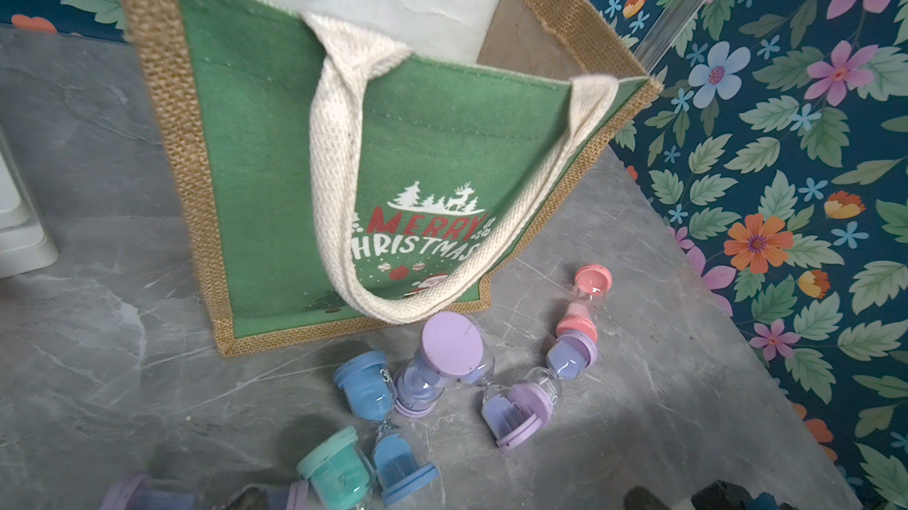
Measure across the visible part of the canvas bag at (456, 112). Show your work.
Real span: about 24.1 cm
Edge pixels: (172, 166), (649, 77)
Span in the image = sqrt((649 - 172)^2 + (166 - 77)^2) = 485 px
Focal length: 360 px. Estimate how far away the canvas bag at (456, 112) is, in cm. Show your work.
Depth = focal length * real span / span in the image = 360 * 24.1 / 485 = 17.9 cm
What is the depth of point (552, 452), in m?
0.340
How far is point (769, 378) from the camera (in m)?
0.534
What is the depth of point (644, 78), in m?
0.206
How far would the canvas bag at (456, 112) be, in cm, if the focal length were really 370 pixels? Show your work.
Depth = focal length * real span / span in the image = 370 * 24.1 / 485 = 18.4 cm
